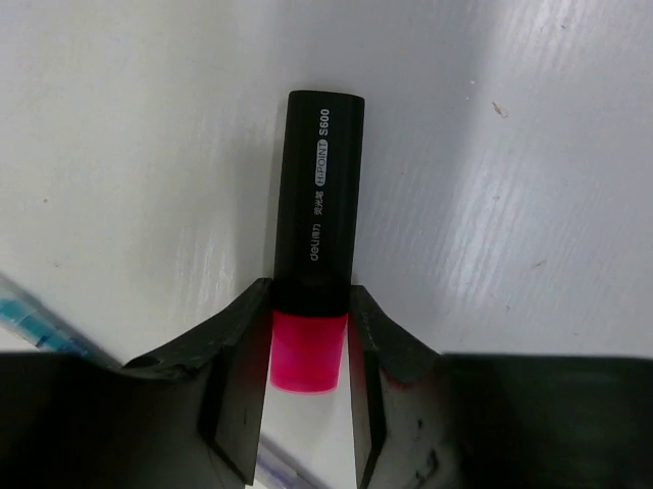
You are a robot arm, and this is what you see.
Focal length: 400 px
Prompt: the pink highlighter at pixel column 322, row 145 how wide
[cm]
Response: 2.5 centimeters

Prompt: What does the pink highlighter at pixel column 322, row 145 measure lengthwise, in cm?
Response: 10.2 centimeters

